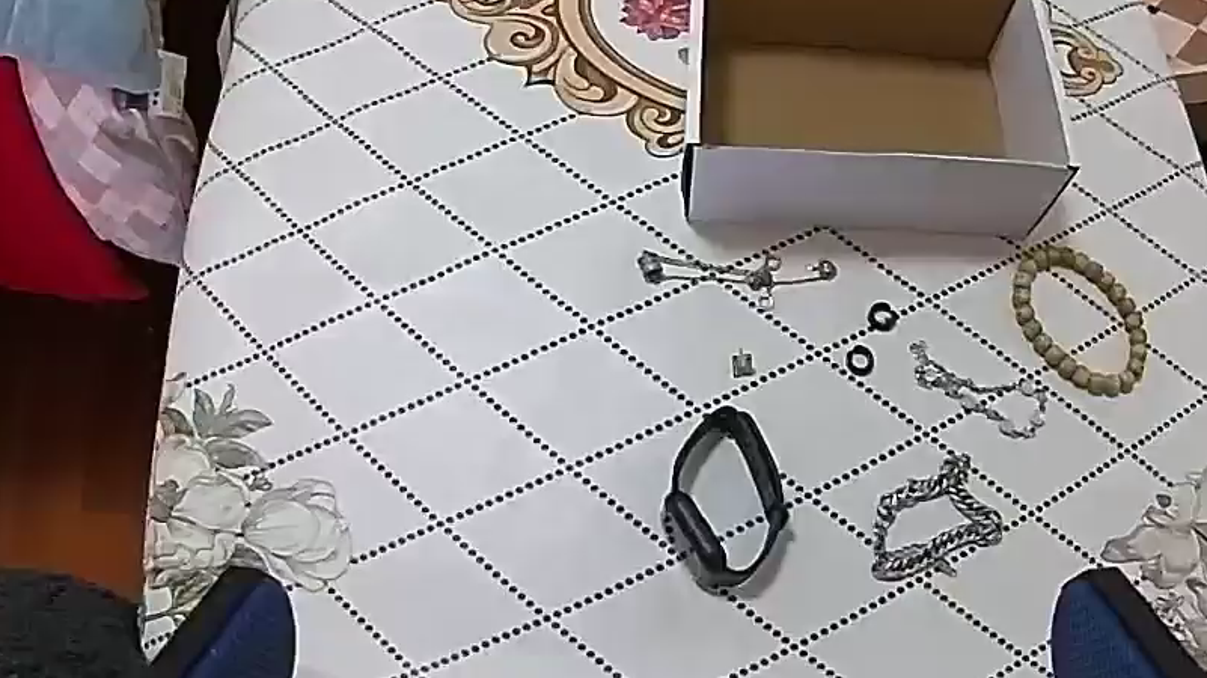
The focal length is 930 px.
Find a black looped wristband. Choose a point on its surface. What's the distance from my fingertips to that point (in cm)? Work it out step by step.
Where the fingertips would meet: at (663, 546), depth ≈ 13.1 cm
Black looped wristband: at (689, 529), depth ≈ 38.8 cm
Ahead = object depth - fingertip depth = 38.8 - 13.1 = 25.7 cm
Right of the fingertips ≈ 1.1 cm
Down from the fingertips ≈ 6.1 cm
Straight-line distance = √(ahead² + right² + down²) = √(25.7² + 1.1² + 6.1²) = 26.4 cm
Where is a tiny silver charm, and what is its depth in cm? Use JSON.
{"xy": [981, 400], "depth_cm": 42.1}
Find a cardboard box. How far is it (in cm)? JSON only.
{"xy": [849, 94], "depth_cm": 48.9}
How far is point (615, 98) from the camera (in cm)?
48.8
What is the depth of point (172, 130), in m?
0.57
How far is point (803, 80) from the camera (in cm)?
49.1
